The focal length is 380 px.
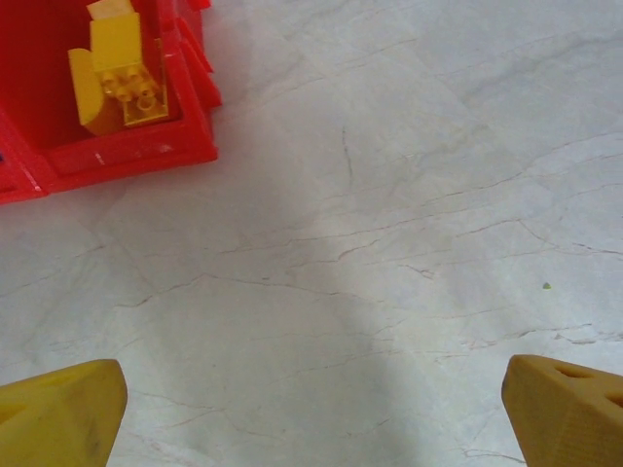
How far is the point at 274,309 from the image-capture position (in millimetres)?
245

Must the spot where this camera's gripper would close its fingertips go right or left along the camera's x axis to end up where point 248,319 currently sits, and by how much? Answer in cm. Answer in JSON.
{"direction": "left", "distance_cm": 3.9}

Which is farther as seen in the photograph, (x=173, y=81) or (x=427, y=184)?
(x=427, y=184)

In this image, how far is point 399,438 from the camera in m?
0.217

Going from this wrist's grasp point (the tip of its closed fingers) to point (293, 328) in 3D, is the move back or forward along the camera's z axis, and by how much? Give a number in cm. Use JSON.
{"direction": "forward", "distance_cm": 14.8}

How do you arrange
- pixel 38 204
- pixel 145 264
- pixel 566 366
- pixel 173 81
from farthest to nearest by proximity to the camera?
1. pixel 38 204
2. pixel 145 264
3. pixel 173 81
4. pixel 566 366

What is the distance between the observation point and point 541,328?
0.717ft

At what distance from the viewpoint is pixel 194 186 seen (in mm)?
273

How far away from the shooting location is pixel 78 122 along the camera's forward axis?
0.913 ft

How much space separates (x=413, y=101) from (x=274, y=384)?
20.7 cm

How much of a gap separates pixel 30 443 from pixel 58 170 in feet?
0.759

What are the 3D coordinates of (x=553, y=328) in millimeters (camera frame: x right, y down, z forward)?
(141, 54, 217)

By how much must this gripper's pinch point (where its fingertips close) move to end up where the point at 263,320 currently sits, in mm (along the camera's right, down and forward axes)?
(-29, 20, 152)

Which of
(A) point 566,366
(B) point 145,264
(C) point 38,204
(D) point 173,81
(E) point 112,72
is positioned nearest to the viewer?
(A) point 566,366

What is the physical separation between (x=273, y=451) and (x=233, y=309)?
3.47 inches

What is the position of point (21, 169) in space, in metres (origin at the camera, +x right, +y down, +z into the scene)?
(-0.183, -0.042, 0.243)

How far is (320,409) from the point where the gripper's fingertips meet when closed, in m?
0.152

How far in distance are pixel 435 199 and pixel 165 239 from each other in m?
0.184

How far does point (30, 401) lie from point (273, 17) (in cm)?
30.1

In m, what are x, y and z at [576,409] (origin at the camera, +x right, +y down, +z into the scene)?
(0.049, 0.032, 0.069)

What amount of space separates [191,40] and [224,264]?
0.458ft

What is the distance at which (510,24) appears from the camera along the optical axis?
0.861ft

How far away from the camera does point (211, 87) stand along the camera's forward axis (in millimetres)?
256

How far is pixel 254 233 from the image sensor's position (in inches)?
10.16

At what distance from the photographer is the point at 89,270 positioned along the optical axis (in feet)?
0.891

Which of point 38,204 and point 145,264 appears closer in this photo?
point 145,264
